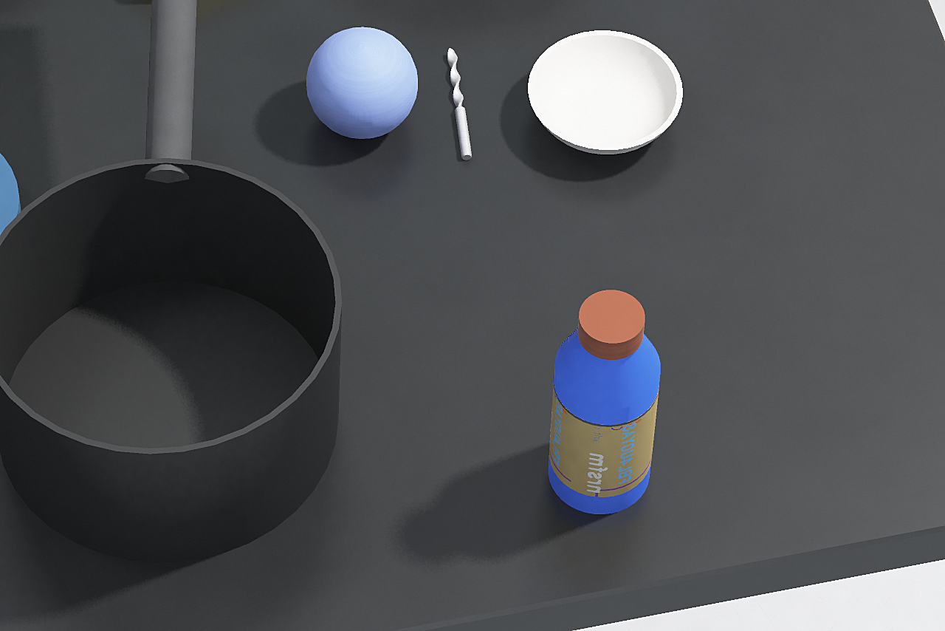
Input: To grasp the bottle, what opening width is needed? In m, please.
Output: 0.05 m
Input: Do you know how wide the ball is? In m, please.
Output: 0.06 m
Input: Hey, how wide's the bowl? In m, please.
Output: 0.08 m
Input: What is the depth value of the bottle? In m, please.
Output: 1.69 m
